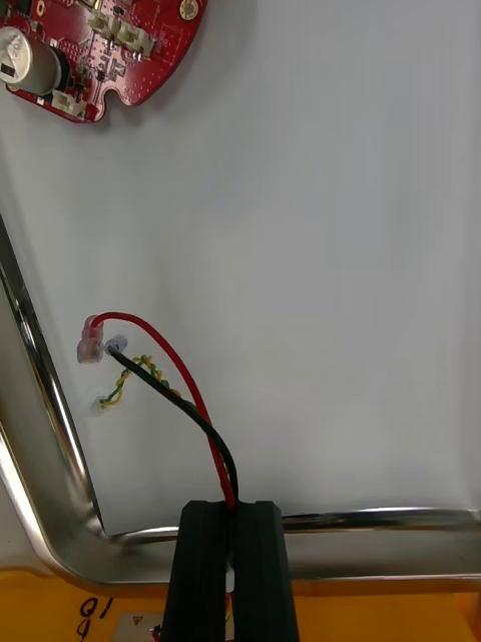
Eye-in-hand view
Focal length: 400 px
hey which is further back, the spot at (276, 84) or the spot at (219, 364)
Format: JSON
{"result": "spot at (219, 364)"}
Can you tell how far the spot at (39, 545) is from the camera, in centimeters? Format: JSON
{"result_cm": 19.0}
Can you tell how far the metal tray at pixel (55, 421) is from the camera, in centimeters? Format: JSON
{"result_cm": 19.3}
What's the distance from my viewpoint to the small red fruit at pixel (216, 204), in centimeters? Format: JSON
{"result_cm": null}
